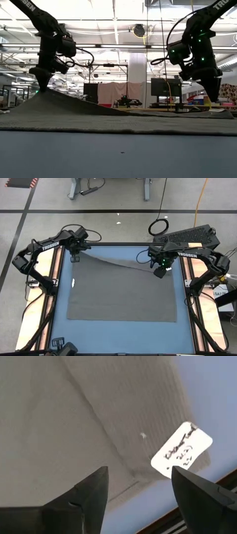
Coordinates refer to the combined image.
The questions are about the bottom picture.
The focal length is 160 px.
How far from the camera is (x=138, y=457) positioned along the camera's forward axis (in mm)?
167

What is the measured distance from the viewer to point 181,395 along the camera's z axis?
14.2cm

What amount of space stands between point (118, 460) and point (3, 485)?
0.12m

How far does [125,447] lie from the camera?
0.522 ft

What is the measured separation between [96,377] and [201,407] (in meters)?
0.10

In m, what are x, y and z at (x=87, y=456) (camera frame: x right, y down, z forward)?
(-0.031, 0.011, 0.159)

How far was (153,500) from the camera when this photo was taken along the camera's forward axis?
0.648 feet

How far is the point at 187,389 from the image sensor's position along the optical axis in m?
0.14

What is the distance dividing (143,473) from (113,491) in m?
0.04

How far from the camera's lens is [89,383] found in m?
0.13

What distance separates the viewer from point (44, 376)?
4.85 inches

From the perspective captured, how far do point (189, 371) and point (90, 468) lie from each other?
0.423 feet

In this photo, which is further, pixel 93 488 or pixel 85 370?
pixel 85 370

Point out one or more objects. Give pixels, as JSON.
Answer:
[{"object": "tag", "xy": [182, 448]}]

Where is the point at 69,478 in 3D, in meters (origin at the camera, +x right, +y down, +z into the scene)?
(-0.051, 0.035, 0.168)

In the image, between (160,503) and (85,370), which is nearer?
(85,370)

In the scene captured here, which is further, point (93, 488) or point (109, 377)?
point (109, 377)

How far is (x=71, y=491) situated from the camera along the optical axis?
7.1 cm
